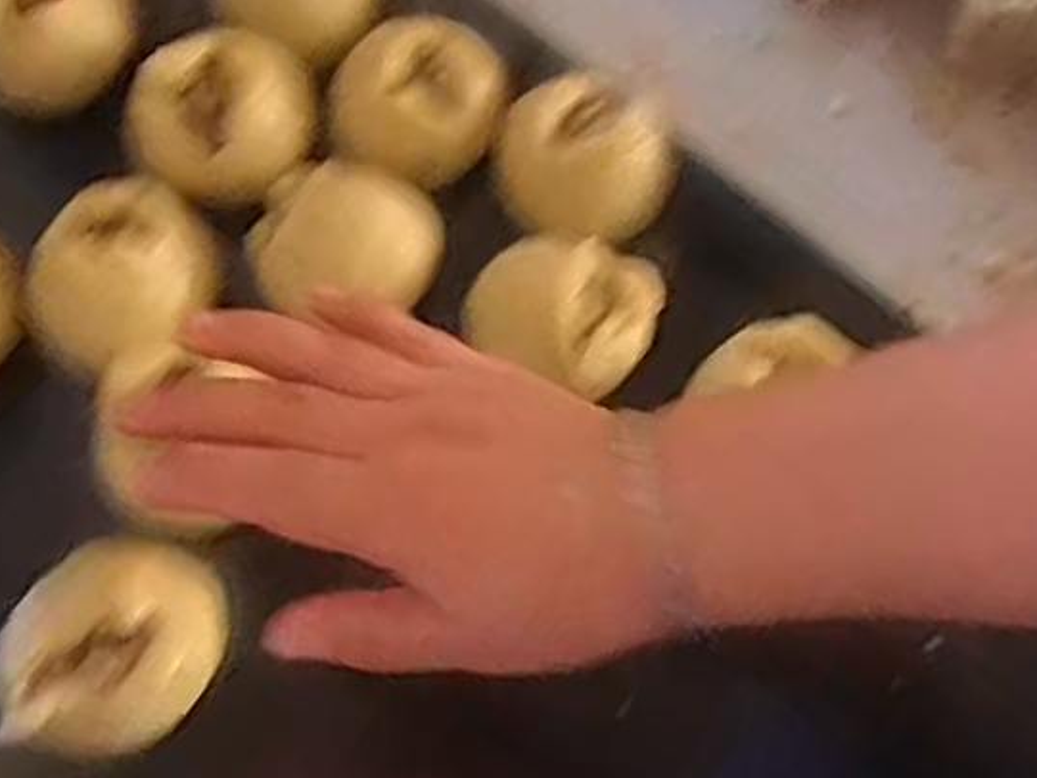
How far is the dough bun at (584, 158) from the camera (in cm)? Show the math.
Opposite edges: (493, 162), (676, 163)
Physical span ≈ 8.1 cm
Apparent span = √((676 − 493)² + (163 − 162)²) = 183 px
Focal length ≈ 1210 px
Depth = focal length × physical span / apparent span = 1210 × 8.1 / 183 = 53.6 cm
